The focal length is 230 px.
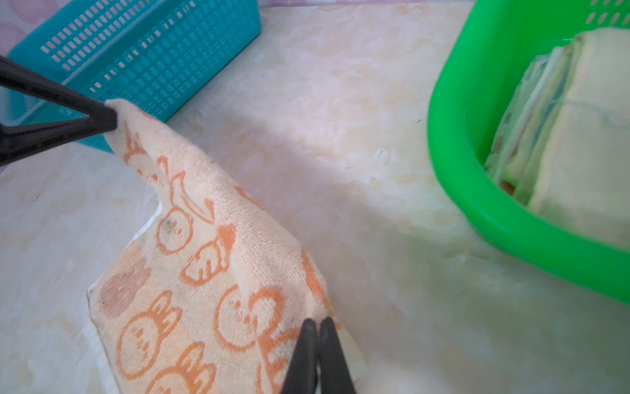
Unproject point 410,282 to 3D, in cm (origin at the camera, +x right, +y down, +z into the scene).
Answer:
(6.9, 5.9, 17.0)

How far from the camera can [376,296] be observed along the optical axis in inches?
6.82

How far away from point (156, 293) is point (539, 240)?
28.6cm

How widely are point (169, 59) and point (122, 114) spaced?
15.2 centimetres

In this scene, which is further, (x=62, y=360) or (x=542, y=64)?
(x=62, y=360)

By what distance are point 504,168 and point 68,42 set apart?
0.608 meters

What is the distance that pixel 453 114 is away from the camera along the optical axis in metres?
0.107

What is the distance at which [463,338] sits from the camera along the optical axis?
0.488ft

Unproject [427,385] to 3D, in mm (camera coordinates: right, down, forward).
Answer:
(70, 110, 145)

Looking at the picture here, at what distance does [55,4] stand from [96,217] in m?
0.508

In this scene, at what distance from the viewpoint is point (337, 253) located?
0.195m

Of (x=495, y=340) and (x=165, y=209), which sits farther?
(x=165, y=209)

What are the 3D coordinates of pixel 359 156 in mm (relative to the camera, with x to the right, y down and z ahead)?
(43, -36, 227)

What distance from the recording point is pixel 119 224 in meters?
0.286

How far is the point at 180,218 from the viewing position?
25.5cm

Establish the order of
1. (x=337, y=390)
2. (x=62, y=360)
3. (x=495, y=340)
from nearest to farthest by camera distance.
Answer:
1. (x=337, y=390)
2. (x=495, y=340)
3. (x=62, y=360)

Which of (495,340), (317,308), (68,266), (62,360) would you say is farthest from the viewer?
(68,266)

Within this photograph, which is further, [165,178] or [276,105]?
[276,105]

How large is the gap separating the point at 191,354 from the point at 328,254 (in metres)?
0.137

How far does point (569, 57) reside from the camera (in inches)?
5.61

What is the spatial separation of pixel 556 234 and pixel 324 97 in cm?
24.0

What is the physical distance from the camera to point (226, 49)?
1.126 feet

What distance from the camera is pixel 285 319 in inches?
4.35
